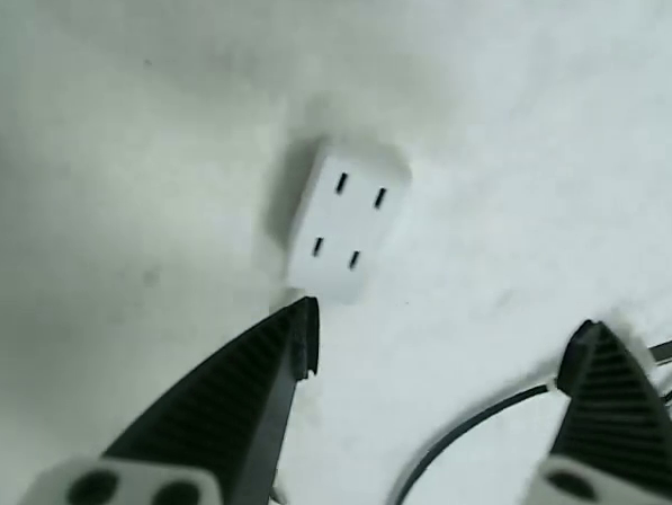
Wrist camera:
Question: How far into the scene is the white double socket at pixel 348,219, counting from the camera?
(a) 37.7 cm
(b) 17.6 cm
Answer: (b)

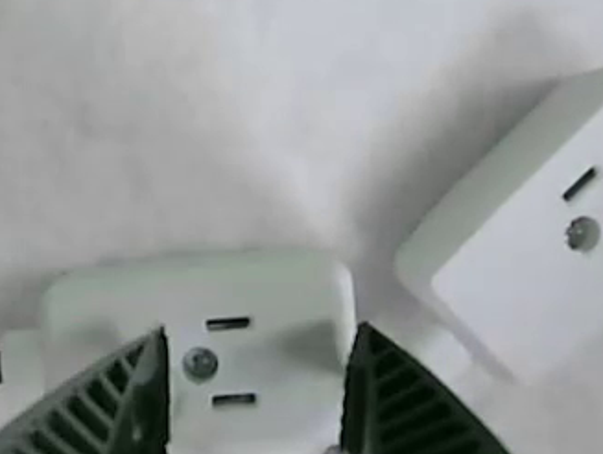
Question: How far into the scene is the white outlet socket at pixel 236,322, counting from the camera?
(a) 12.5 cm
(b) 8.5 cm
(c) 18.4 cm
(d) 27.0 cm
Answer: (a)

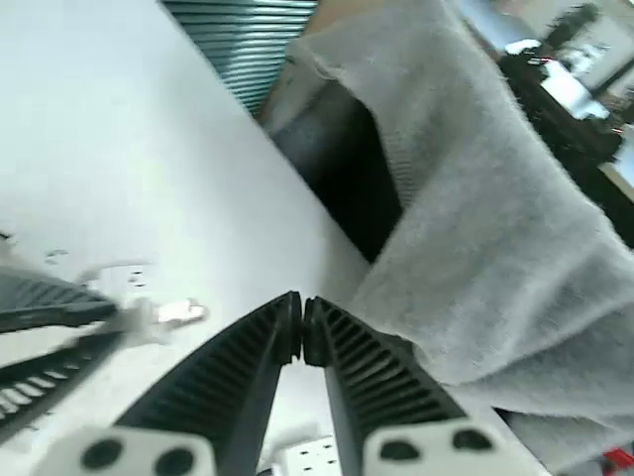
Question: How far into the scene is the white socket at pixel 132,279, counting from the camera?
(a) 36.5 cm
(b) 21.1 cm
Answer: (a)

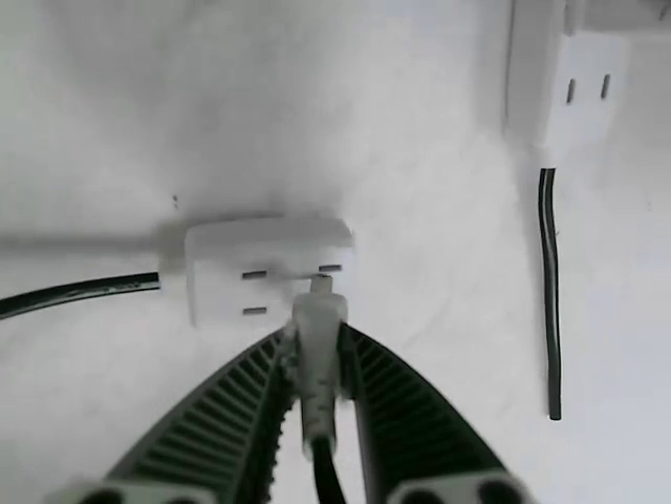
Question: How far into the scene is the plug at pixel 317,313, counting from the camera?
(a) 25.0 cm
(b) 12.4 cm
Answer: (b)

